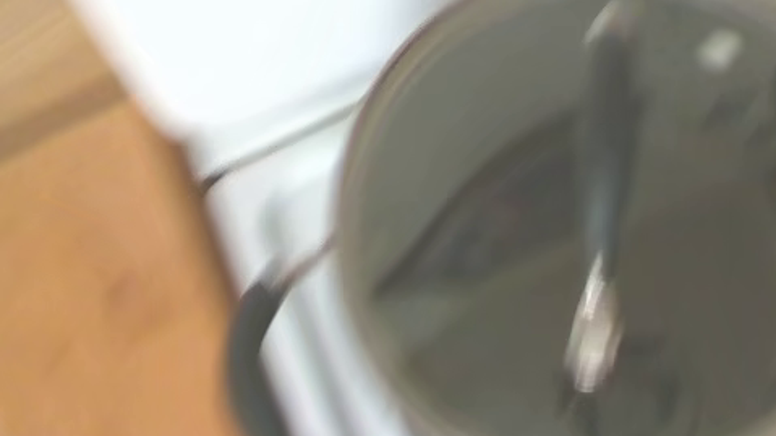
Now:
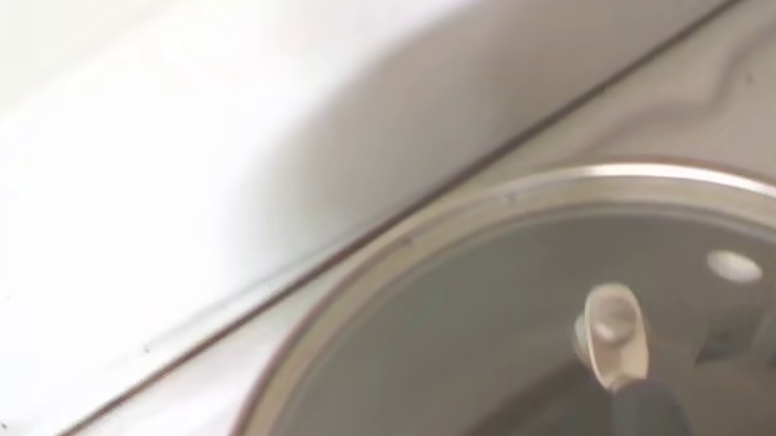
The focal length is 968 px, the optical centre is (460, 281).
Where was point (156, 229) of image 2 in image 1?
[323, 11]
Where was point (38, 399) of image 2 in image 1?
[225, 135]
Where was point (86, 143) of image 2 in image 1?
out of view
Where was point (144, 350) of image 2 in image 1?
[300, 113]
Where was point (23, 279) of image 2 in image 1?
[233, 30]
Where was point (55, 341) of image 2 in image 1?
[244, 87]
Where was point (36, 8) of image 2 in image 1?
out of view
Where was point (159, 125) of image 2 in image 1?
out of view
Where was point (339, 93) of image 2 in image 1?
out of view
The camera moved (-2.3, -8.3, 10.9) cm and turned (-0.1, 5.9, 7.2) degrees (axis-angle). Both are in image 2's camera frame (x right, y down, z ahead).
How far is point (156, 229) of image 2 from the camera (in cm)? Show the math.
Match in image 1: (323, 11)
Lens distortion: small
Without the rotation = (323, 11) rotated by (0.1, -5.9, -7.2) degrees = (186, 29)
Shift in y = 29 − 229 = -200 px
Pixels from centre = 29 − 281 = -252 px
Depth = (focal length × move down − pixels from centre × move ahead) ÷ shift = (968 × (-8.3) − (-252) × 10.9) ÷ (-200) = (-8034.4 − (-2746.8)) ÷ (-200) = -5287.6 ÷ (-200) = 26.4 cm
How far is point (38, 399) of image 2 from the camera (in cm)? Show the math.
Match in image 1: (225, 135)
Lens distortion: small
Without the rotation = (225, 135) rotated by (0.1, -5.9, -7.2) degrees = (99, 167)
Shift in y = 167 − 399 = -232 px
Pixels from centre = 167 − 281 = -114 px
Depth = (focal length × move down − pixels from centre × move ahead) ÷ shift = (968 × (-8.3) − (-114) × 10.9) ÷ (-232) = (-8034.4 − (-1242.6)) ÷ (-232) = -6791.8 ÷ (-232) = 29.3 cm
